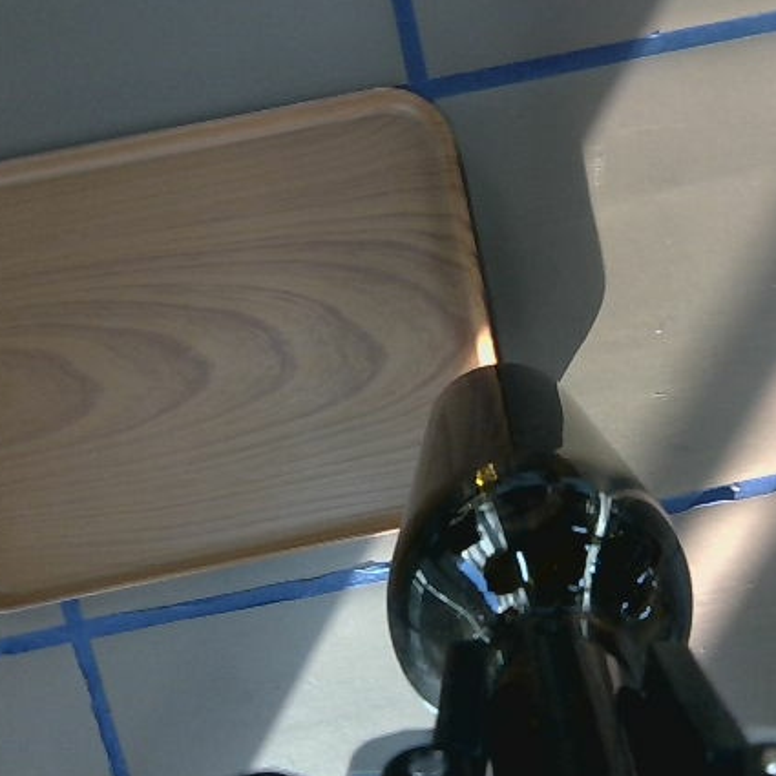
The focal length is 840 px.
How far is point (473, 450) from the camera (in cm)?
21.2
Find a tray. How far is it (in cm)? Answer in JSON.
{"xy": [192, 333], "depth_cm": 43.6}
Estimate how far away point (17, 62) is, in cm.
41.7
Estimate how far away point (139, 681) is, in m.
0.465
